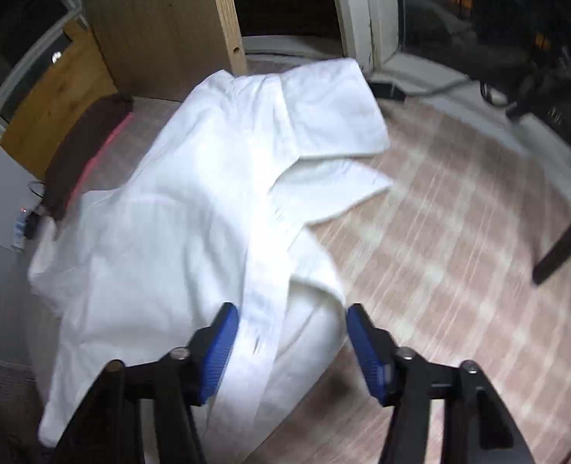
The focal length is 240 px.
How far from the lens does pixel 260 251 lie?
137 millimetres

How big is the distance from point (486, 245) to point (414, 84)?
0.636ft

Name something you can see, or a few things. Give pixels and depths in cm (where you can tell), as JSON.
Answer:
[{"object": "chair leg", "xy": [568, 235]}, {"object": "black cable", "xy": [387, 91]}, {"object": "shirt", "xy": [199, 205]}, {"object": "wooden board", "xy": [168, 39]}, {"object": "button placket", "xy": [268, 297], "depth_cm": 12.8}]

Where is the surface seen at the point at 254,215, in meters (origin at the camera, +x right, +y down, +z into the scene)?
(-0.020, -0.010, 0.147)

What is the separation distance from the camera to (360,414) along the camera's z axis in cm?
11.1

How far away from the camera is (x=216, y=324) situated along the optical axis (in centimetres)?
10.0

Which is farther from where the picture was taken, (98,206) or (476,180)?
(98,206)

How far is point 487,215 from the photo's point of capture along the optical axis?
0.14 metres

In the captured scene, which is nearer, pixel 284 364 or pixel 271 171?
pixel 284 364

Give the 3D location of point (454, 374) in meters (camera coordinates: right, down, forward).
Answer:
(0.064, 0.053, 0.060)

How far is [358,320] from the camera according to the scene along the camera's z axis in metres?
0.10

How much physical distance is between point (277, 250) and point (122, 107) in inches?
17.57

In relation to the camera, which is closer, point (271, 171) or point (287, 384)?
point (287, 384)

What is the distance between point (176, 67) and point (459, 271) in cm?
39.1

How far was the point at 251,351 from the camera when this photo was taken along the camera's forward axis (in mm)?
118

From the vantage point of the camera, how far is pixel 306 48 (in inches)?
10.17

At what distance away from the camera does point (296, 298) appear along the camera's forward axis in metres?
0.14

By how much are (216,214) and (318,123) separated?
10.1 cm
